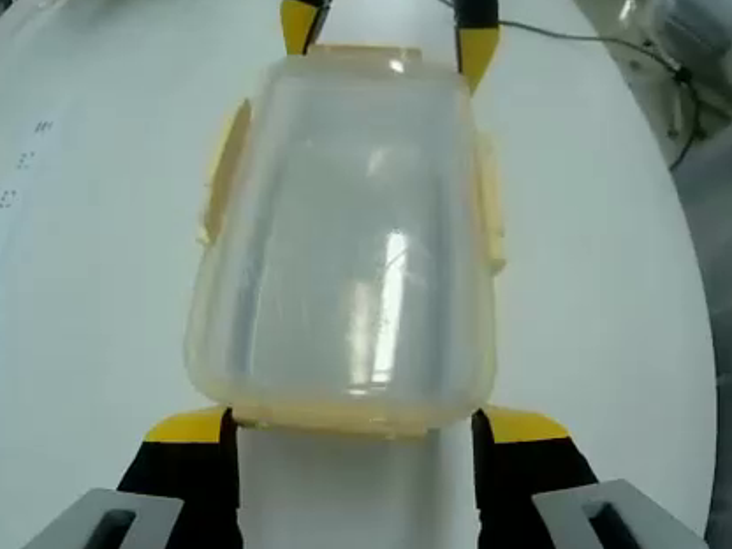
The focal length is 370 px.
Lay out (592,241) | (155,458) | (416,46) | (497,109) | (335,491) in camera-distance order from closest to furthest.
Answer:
(155,458) < (335,491) < (592,241) < (497,109) < (416,46)

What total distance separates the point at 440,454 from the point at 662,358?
0.552 feet

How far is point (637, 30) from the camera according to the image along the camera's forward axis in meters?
1.81

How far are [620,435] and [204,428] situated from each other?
0.23 meters

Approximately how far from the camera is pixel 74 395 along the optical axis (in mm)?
167

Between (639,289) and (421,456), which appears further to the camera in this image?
(639,289)

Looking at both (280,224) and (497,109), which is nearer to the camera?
(280,224)

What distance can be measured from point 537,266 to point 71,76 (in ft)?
1.55

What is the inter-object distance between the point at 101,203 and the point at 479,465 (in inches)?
10.63

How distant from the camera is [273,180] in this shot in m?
0.22

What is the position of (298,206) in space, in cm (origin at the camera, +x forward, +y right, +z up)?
(21.5, -4.0, 4.0)

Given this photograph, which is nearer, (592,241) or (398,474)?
(398,474)

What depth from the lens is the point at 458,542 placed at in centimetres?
15.5

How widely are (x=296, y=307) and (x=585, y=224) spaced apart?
196mm

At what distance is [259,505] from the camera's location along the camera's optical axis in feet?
0.52

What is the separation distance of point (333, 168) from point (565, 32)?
1.115 feet

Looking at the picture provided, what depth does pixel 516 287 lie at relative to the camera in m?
0.21

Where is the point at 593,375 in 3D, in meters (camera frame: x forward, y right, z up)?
(0.188, 0.136, -0.064)

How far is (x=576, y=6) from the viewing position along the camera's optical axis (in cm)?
35.2

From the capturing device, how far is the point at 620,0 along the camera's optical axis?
198.1cm

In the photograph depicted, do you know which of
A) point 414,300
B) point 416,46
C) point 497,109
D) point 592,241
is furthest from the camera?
point 416,46

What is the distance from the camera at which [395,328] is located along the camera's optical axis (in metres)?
0.19

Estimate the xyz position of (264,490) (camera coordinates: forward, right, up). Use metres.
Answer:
(0.161, -0.049, -0.110)
